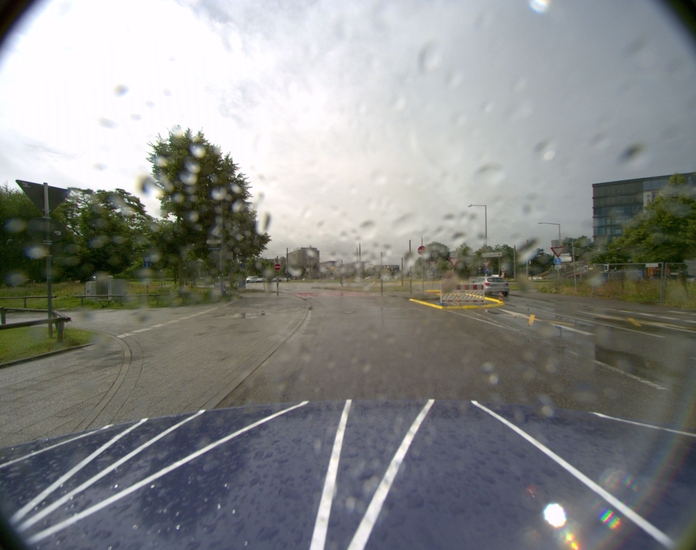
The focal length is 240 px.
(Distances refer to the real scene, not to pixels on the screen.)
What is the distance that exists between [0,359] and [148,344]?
2203mm

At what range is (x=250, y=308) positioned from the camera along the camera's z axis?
12835mm

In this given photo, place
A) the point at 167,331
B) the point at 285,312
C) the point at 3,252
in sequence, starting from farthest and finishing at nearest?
the point at 3,252 > the point at 285,312 > the point at 167,331

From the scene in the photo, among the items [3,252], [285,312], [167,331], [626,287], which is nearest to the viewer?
[167,331]

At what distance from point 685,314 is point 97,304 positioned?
28.9 m

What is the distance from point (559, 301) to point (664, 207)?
124ft

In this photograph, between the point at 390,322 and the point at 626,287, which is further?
the point at 626,287

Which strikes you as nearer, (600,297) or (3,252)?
(600,297)

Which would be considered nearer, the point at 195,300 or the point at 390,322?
the point at 390,322

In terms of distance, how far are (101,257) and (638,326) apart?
1558 inches

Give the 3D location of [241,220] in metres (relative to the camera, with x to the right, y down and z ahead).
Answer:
(-11.81, -6.25, 26.76)

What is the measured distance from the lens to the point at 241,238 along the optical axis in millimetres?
27304

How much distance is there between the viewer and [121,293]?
615 inches

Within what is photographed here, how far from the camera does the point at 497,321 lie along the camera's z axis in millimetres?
27629

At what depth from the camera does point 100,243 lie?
25.3 metres

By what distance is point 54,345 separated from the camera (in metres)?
5.66

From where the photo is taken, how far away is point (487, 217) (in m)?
27.9

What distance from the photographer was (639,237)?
33559 millimetres

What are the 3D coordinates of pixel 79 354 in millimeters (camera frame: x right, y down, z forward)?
(-5744, 1620, 5194)

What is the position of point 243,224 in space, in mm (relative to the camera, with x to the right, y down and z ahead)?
(-11734, -5950, 27101)

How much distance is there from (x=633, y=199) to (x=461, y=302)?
10050cm

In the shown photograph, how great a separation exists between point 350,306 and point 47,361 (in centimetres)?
1031

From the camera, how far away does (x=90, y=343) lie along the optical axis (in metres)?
6.19
